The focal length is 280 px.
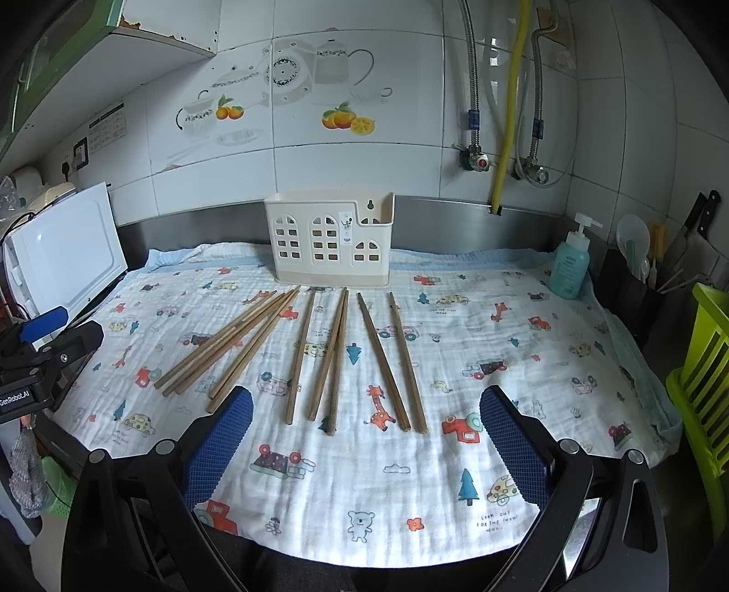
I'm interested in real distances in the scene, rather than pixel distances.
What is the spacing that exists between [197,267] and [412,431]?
20.84 inches

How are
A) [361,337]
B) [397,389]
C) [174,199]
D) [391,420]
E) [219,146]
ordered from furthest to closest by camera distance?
[174,199], [219,146], [361,337], [397,389], [391,420]

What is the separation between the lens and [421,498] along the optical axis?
0.182 m

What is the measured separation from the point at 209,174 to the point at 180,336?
14.57 inches

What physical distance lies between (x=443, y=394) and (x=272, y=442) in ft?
0.573

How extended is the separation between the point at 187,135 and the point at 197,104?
75 millimetres

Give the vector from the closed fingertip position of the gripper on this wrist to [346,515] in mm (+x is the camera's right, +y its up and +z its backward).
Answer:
(-14, -121, -43)

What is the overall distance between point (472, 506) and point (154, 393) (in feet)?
1.152

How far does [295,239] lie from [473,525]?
0.419 m

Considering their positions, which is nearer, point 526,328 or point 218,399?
point 218,399

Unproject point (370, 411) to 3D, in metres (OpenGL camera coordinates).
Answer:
(0.006, -0.098, -0.259)

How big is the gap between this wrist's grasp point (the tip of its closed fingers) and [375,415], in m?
0.141

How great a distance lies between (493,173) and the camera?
486mm

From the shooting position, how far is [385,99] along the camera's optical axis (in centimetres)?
41.6

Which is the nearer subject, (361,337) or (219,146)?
(361,337)

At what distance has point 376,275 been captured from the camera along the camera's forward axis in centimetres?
43.4

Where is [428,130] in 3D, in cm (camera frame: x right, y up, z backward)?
(12.3, 34.5, -44.8)

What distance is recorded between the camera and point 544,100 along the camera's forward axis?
1.219 feet

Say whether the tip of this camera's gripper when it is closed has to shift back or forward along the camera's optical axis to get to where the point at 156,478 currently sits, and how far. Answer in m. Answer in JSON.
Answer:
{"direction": "back", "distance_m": 0.081}

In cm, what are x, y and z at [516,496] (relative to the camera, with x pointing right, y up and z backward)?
(12.8, -15.6, -16.9)

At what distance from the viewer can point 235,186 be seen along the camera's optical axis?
0.509 meters

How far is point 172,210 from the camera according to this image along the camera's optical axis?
529 mm

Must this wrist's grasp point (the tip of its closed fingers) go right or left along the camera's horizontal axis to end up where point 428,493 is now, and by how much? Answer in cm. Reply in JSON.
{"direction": "right", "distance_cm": 5.1}

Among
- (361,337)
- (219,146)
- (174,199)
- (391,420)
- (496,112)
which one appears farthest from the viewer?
(174,199)

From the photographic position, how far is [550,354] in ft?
1.010

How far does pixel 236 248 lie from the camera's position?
0.535m

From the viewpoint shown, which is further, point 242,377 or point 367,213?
point 367,213
